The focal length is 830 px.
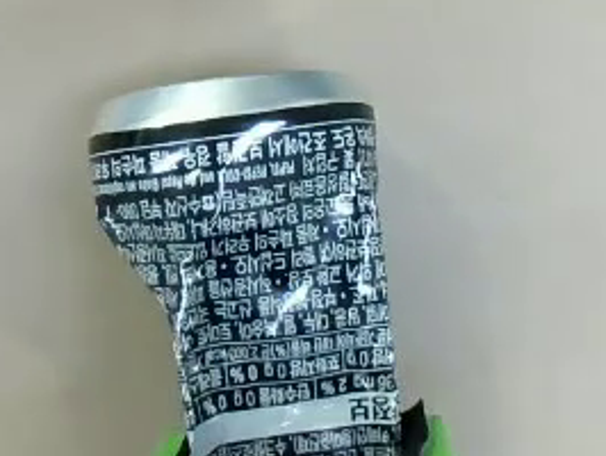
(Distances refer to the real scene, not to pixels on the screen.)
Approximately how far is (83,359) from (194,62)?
0.068 m

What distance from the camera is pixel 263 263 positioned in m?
0.127

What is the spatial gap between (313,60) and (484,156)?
0.143ft

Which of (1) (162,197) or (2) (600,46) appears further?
(2) (600,46)

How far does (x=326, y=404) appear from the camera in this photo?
5.17 inches

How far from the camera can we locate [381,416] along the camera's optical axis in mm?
135

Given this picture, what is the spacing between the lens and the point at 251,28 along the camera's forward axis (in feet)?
0.556

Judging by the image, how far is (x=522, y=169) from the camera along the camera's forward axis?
0.600 ft

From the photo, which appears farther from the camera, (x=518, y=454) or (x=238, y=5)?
(x=518, y=454)

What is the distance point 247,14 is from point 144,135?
55mm

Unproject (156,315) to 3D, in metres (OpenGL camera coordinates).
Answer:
(-0.031, -0.019, -0.174)

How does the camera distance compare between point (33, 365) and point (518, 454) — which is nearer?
point (33, 365)

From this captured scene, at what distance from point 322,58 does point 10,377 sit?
0.097 meters

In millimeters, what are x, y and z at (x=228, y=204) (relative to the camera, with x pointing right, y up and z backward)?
(-11, 4, -125)

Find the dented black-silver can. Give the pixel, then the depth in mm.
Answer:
(254,356), 128 mm

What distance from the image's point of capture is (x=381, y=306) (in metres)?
0.133

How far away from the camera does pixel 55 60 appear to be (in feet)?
0.538

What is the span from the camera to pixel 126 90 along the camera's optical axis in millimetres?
167
